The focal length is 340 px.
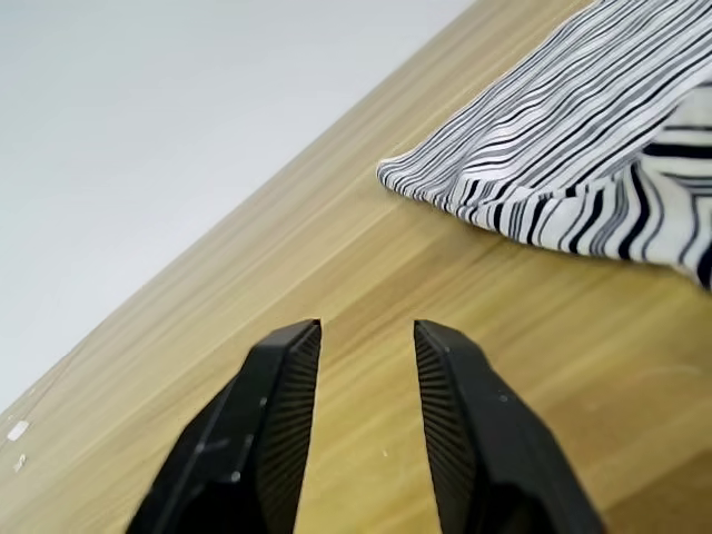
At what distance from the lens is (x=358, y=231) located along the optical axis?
281 mm

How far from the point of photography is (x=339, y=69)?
533 mm

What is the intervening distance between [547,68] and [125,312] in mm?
644

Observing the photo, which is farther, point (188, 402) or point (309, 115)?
point (309, 115)

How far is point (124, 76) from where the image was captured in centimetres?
46.5

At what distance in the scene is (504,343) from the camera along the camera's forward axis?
0.14 m

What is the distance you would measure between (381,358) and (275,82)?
51.6cm

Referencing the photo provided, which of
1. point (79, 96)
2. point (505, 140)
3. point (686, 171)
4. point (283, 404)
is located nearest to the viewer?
point (283, 404)

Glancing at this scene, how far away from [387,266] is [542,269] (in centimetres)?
9.5

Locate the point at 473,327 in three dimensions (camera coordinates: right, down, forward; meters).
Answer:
(0.050, 0.017, 0.151)

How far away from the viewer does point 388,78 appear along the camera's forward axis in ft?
1.76

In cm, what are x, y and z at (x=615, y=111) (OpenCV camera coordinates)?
(13.9, -9.7, 18.4)

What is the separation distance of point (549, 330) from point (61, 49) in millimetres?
650

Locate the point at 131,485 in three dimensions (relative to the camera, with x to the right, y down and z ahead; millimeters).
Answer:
(-152, 130, 223)

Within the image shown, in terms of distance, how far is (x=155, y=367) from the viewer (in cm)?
33.6

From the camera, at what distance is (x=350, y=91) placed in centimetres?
54.9

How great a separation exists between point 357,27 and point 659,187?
0.54m

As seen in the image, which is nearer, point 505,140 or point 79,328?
point 505,140

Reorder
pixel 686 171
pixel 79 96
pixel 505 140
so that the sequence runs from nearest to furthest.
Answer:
1. pixel 686 171
2. pixel 505 140
3. pixel 79 96

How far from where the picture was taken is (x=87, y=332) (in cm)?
59.5

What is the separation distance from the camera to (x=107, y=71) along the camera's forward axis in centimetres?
45.8

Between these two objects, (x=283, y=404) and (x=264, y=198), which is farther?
(x=264, y=198)
